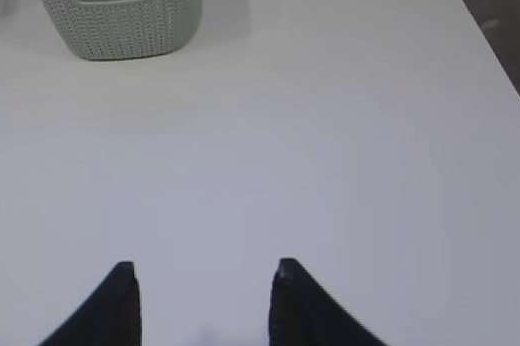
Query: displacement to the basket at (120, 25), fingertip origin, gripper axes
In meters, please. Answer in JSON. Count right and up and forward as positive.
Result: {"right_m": -0.070, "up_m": 0.007, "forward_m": 0.380}
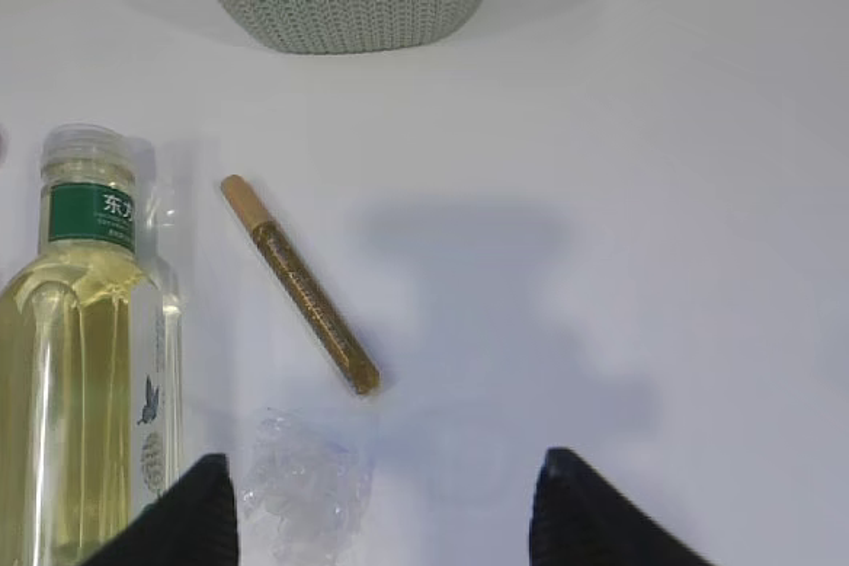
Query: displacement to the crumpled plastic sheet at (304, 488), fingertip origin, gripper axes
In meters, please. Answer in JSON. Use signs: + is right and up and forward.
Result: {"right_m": -0.031, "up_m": -0.127, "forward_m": 0.162}
